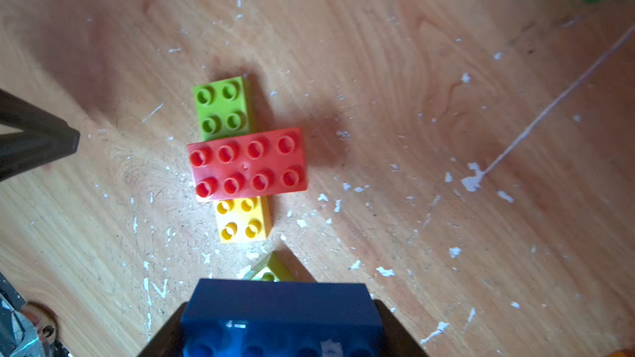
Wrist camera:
Q: would the red lego brick at <248, 166> travel farther from the camera or closer to it on its way to the blue brick at <258, 329>?
(A) farther
(B) closer
A: (B) closer
Q: The yellow brick at <243, 219> is fixed. To meet it, should the blue brick at <258, 329> go farther from the camera or closer to the camera? Select one of those two.
(A) closer
(B) farther
A: (B) farther
Q: Which vertical direction in the frame gets the blue brick at <258, 329> over to the yellow brick at <243, 219>?
(A) down
(B) up
A: (B) up
Q: In this photo, which way must the blue brick at <258, 329> travel vertically to reach the red lego brick at <248, 166>: up or down?
(A) down
(B) up
A: (B) up
